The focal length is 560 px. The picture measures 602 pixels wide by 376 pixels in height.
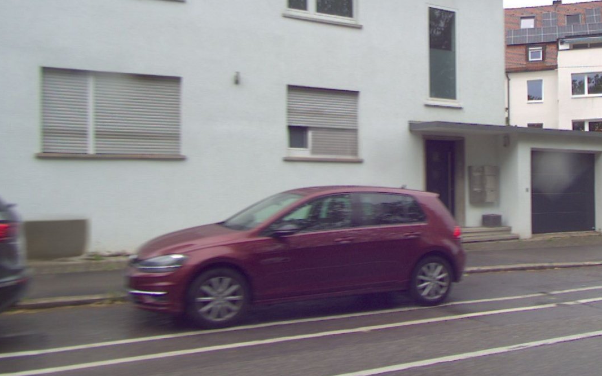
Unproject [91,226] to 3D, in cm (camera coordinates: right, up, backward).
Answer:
(-376, -68, -1089)

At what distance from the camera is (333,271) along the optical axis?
20.9 feet

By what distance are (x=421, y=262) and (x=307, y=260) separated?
5.10ft

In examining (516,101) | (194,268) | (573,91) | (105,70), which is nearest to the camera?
(194,268)

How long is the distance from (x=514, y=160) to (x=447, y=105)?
2166 mm

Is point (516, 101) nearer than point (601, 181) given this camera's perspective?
No

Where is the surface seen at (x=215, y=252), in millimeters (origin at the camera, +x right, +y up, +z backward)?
(-864, -649, -5996)

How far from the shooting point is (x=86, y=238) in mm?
10878

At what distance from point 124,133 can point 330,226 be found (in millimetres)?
6090

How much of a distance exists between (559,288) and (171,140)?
25.2ft

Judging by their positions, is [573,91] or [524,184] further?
[573,91]

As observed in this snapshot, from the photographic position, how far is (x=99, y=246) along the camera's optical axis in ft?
35.8

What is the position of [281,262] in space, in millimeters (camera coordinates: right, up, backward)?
(-196, -785, -6163)

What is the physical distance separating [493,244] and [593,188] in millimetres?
5084

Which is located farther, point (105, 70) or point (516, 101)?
point (516, 101)

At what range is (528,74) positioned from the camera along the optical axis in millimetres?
38123

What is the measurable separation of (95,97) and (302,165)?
13.8 ft

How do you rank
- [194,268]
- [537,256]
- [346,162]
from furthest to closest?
[346,162] > [537,256] > [194,268]

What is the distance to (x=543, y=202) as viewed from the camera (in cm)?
1423

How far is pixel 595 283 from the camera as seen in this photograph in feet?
25.2

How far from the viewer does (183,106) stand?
37.4ft

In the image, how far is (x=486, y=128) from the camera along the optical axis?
13.7m

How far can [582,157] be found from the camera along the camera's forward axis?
14843 millimetres
